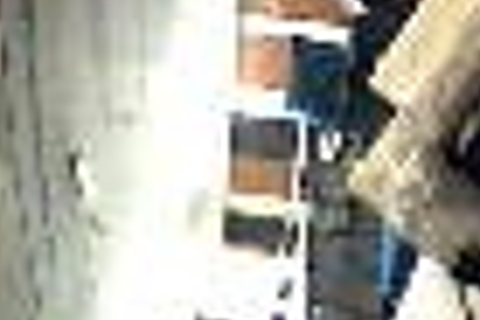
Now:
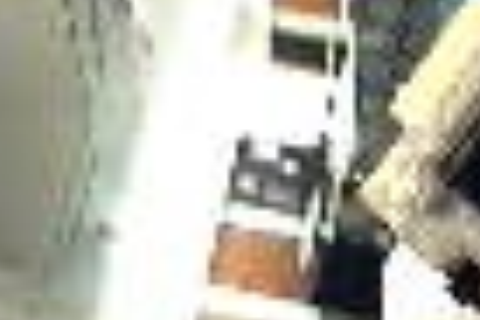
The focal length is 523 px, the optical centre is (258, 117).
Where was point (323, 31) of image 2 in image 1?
[274, 212]
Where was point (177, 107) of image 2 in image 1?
[129, 293]
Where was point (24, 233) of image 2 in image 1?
out of view
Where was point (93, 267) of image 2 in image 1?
out of view
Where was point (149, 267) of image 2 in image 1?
out of view
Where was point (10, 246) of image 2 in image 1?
out of view
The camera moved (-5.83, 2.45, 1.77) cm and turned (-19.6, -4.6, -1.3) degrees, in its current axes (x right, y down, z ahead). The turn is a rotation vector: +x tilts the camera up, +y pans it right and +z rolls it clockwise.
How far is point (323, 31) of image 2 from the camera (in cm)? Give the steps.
Same point in image 1: (274, 212)
Lens distortion: small
With the camera's turn undone = (274, 212) rotated by (19.6, 4.6, 1.3) degrees = (316, 32)
Disparity in x = 316 - 323 = -7 px, too small to triangulate
Depth by eye ≈ 603.5 cm
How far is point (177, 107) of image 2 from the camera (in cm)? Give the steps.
Same point in image 1: (129, 293)
Lens distortion: too large to triangulate
Depth by eye ≈ 593.6 cm
